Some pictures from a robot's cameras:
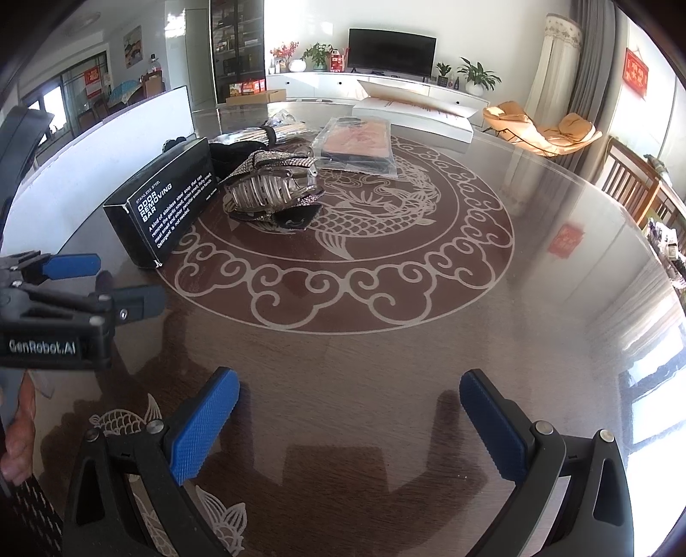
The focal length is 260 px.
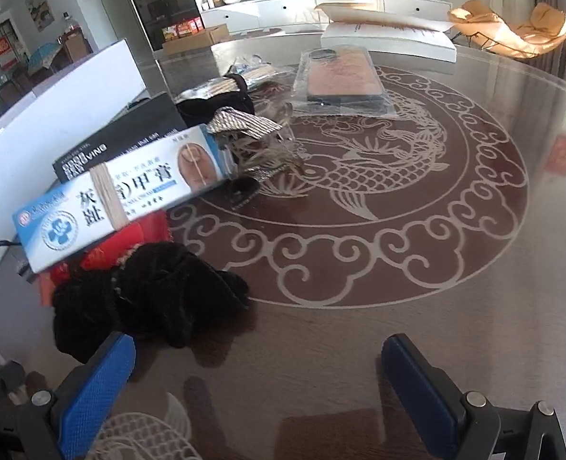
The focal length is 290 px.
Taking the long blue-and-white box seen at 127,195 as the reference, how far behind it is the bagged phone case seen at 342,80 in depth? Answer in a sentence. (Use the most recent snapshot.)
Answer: The difference in camera distance, the bagged phone case seen at 342,80 minus the long blue-and-white box seen at 127,195, is 108 millimeters.
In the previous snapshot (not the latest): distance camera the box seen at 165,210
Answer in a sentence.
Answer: The box seen at 165,210 is at a depth of 148 millimeters.
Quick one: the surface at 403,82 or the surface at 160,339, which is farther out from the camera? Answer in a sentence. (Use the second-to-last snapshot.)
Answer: Between the surface at 160,339 and the surface at 403,82, the one lying at greater depth is the surface at 403,82.
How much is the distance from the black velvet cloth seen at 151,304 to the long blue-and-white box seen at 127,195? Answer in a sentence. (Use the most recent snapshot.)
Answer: distance from the black velvet cloth seen at 151,304 to the long blue-and-white box seen at 127,195 is roughly 73 millimeters
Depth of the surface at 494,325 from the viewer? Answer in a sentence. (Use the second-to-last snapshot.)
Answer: The surface at 494,325 lies at roughly 141 millimeters from the camera.
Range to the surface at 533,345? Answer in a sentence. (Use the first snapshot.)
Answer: The camera depth at the surface at 533,345 is 133 millimeters.
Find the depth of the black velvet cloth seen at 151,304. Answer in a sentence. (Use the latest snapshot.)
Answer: The depth of the black velvet cloth seen at 151,304 is 120 millimeters.
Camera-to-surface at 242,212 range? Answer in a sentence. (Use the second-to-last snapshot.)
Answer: The camera is separated from the surface at 242,212 by 188 millimeters.
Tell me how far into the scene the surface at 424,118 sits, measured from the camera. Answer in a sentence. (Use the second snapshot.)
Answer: Judging by eye, the surface at 424,118 is 228 millimeters from the camera.
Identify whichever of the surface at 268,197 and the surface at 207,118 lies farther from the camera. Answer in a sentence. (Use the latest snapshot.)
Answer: Between the surface at 268,197 and the surface at 207,118, the one lying at greater depth is the surface at 207,118.
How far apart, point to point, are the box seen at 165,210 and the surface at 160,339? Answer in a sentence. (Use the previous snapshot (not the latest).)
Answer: The straight-line distance between the box seen at 165,210 and the surface at 160,339 is 91 millimeters.
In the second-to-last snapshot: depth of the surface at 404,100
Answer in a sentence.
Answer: The distance from the camera to the surface at 404,100 is 394 millimeters.
